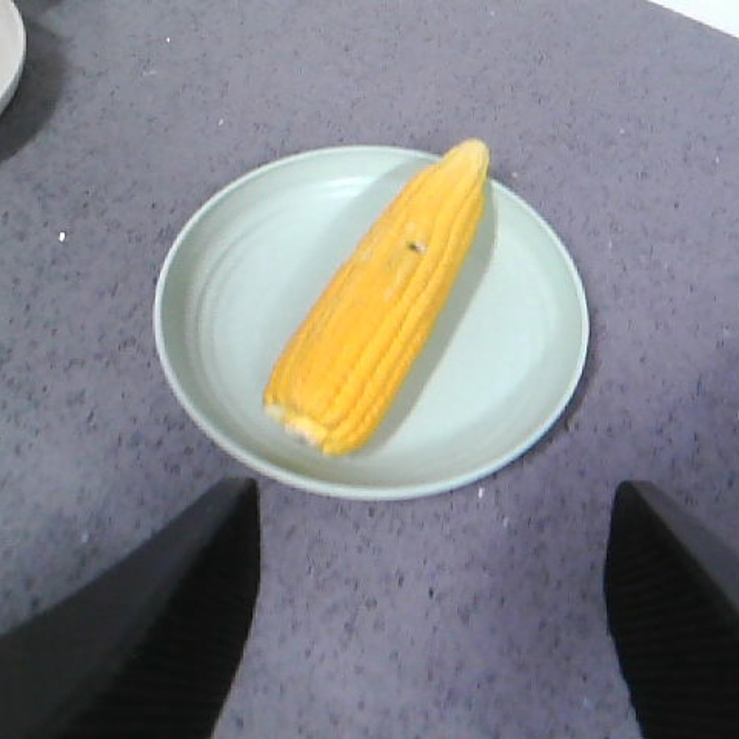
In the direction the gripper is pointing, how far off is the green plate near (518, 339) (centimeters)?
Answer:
22.3 centimeters.
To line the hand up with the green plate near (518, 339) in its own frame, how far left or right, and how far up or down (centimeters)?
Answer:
3.7 centimeters right, 5.5 centimeters down.
